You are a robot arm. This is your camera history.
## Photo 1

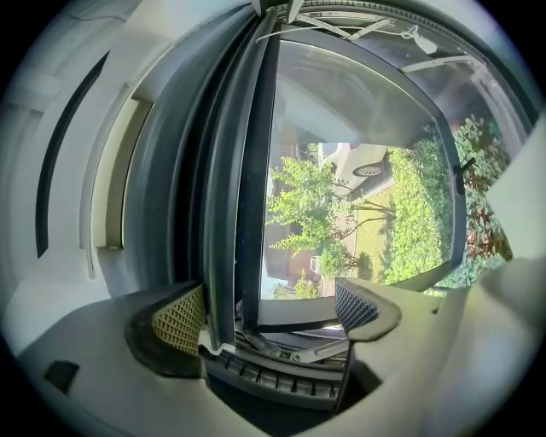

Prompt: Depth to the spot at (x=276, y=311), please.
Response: approximately 4.9 inches

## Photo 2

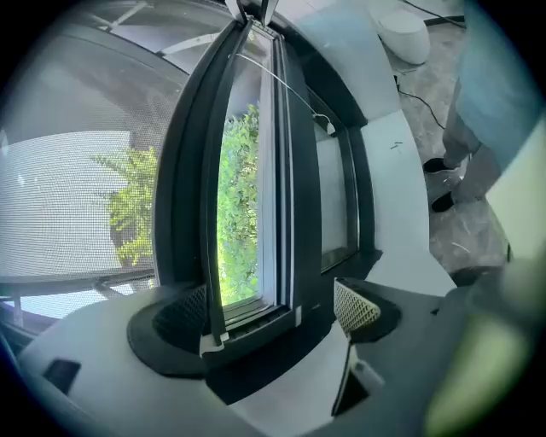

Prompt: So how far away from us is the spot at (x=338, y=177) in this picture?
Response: approximately 21.3 inches

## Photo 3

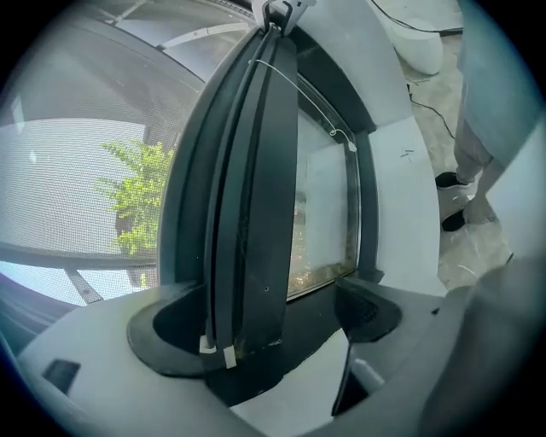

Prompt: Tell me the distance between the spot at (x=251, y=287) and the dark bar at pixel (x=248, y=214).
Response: approximately 2.8 inches

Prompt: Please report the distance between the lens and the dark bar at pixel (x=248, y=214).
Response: approximately 4.7 inches

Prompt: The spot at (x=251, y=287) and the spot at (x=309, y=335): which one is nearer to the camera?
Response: the spot at (x=251, y=287)

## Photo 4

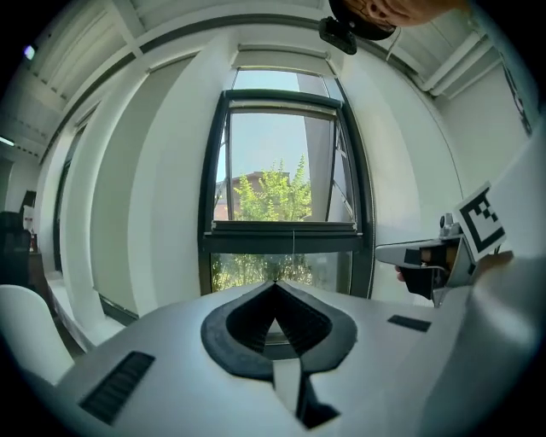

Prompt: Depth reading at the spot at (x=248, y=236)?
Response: approximately 20.3 inches

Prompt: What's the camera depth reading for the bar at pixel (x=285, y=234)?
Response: approximately 20.6 inches

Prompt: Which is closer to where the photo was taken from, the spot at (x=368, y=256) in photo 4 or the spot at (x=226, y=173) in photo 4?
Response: the spot at (x=368, y=256) in photo 4

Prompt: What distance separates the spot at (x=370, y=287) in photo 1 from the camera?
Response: approximately 2.2 inches

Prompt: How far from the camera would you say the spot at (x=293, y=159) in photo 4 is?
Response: approximately 28.6 inches

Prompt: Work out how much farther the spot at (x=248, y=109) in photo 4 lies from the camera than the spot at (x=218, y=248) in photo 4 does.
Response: approximately 5.2 inches

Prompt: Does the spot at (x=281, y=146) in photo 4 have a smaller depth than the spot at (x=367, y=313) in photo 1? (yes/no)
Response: no

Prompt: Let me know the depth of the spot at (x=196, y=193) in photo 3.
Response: approximately 3.7 inches

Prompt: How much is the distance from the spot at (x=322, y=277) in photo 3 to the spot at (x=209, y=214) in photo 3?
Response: approximately 15.1 inches

